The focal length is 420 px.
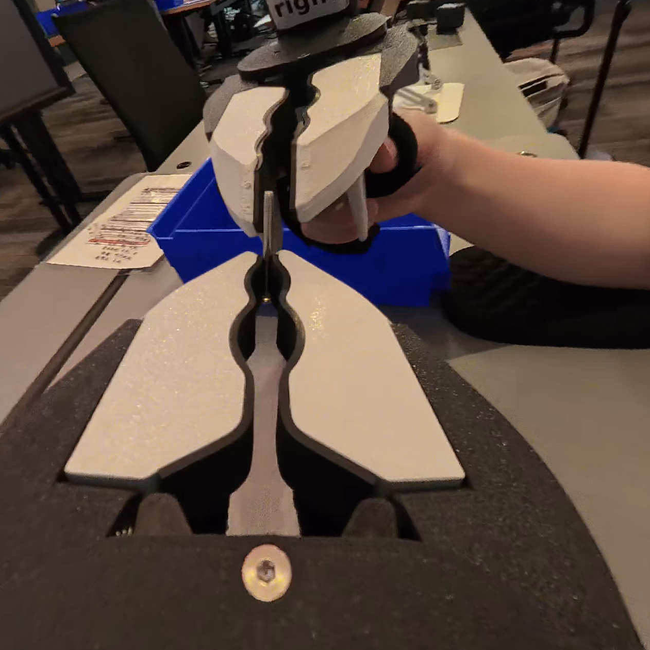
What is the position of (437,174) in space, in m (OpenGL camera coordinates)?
(0.069, 0.098, -0.267)

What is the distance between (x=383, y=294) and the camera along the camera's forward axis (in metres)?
0.417

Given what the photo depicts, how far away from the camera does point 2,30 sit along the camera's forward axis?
639 mm

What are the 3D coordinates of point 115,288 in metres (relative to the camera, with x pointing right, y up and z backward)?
(-0.276, 0.050, -0.509)

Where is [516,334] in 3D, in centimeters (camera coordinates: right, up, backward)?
(15.7, -0.3, -37.8)

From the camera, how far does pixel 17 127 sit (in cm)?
73.5

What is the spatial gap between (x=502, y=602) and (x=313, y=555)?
2.2 cm

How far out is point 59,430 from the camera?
67 millimetres

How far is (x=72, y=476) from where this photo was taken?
6.2 centimetres

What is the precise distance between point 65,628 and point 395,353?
69 millimetres

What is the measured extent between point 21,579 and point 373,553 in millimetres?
43

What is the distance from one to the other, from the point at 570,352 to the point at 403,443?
1.146ft

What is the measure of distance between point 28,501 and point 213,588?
31mm

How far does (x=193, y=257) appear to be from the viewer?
16.43 inches

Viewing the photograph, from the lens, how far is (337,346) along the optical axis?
0.092 meters

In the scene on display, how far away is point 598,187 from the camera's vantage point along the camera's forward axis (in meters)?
0.322

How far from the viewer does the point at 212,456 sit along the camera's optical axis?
0.223 feet
